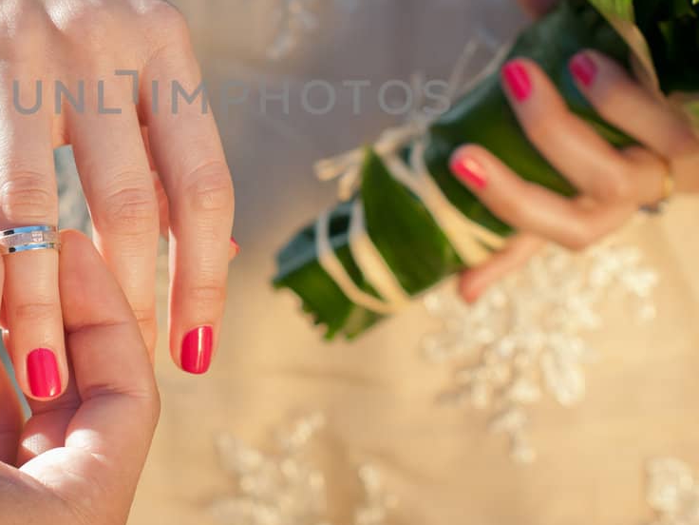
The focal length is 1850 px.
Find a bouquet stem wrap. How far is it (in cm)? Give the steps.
Position in the image: (427, 197)
Edge pixels: (309, 312), (604, 23)
Span in the image = sqrt((604 - 309)^2 + (312 - 23)^2) = 413 px
True span: about 15.0 cm
Distance from the camera = focal length * true span / span in the image = 1850 * 15.0 / 413 = 67.2 cm
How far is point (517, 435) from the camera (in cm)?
70.8
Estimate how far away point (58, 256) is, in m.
0.511
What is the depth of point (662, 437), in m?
0.711
